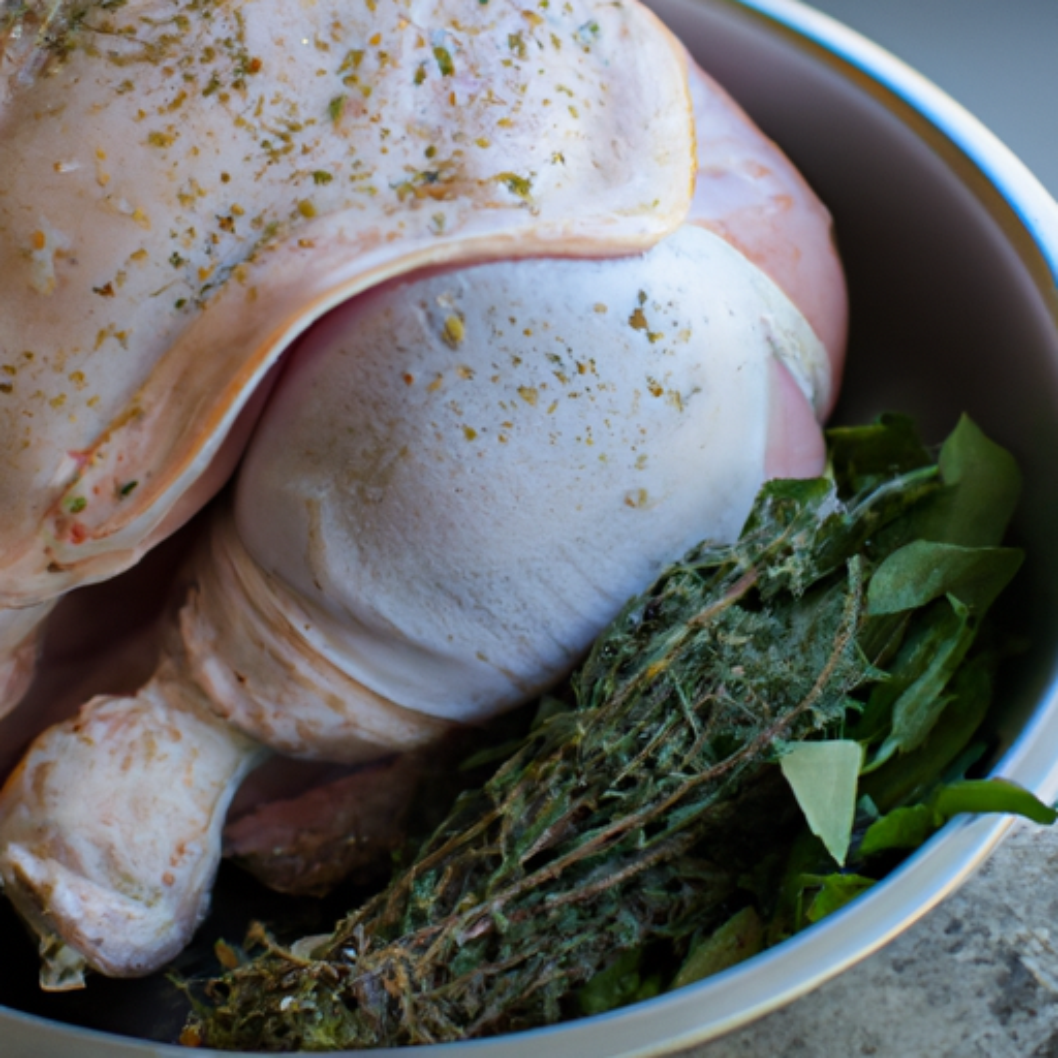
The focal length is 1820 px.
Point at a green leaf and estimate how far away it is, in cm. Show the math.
Location: (924, 676)
Endpoints: (873, 767), (957, 600)
Size in pixels = sqrt((957 - 873)^2 + (767 - 600)^2) = 187 px
True size ≈ 4.0 cm
Distance = focal length * true size / size in pixels = 1820 * 4.0 / 187 = 38.9 cm
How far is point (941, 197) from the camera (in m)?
0.467
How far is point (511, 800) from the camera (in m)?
0.368
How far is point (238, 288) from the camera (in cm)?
35.3
